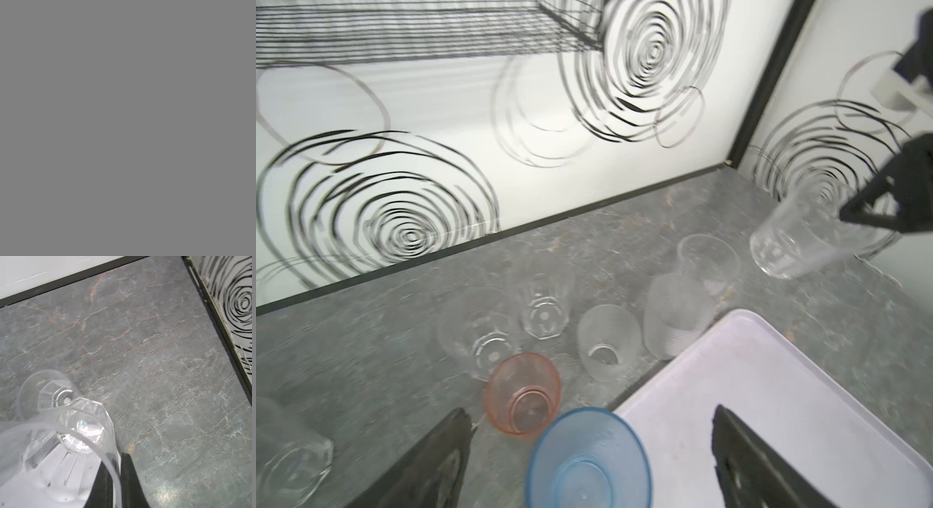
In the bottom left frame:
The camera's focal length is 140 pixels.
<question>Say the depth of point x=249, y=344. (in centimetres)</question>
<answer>33.5 cm.</answer>
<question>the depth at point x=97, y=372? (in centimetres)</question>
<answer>29.3 cm.</answer>
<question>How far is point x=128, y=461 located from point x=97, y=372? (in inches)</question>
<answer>8.9 in.</answer>
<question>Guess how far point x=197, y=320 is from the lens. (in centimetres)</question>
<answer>32.3 cm.</answer>
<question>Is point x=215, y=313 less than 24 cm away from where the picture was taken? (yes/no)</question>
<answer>No.</answer>
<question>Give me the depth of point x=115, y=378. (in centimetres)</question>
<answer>29.4 cm.</answer>
